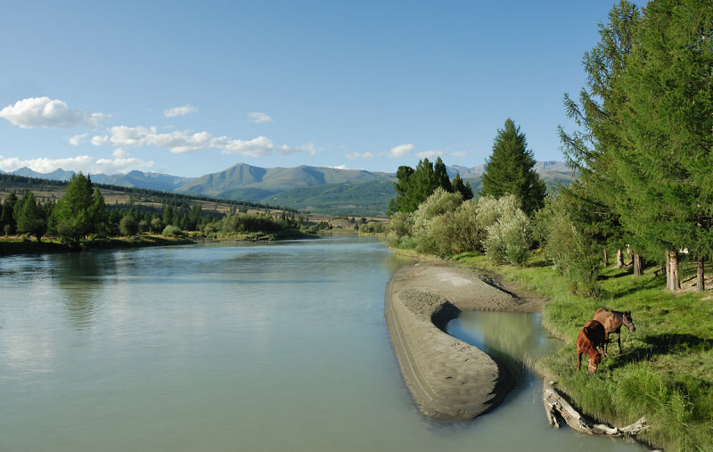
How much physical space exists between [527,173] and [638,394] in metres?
56.9

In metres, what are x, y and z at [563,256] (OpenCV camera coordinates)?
(13.56, 1.98, 29.59)

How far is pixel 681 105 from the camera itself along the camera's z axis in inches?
770

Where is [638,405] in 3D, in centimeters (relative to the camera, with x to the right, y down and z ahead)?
(795, 505, 1274)

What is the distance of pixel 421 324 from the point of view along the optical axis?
23.9 metres

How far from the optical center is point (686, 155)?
19.3 m

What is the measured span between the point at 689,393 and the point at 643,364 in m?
2.42

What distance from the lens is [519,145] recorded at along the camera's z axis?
223 feet

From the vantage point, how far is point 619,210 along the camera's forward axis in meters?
24.2

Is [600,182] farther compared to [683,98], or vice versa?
[600,182]

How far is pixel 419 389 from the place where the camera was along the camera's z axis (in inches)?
628

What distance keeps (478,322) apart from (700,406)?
1526 cm

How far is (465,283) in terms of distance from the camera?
37.2m

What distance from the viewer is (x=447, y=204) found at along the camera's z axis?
233ft

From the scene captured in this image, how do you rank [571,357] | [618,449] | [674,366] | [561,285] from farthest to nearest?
[561,285] → [571,357] → [674,366] → [618,449]

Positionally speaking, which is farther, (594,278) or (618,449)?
(594,278)

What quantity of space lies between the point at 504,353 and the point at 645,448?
29.6ft

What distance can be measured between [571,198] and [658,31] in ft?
34.8

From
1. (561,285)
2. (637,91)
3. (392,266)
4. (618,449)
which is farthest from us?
(392,266)

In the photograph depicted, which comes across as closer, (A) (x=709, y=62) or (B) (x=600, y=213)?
(A) (x=709, y=62)

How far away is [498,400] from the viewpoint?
574 inches

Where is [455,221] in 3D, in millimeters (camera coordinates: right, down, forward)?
(13368, -599, 60812)

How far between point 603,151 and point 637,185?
10780 mm
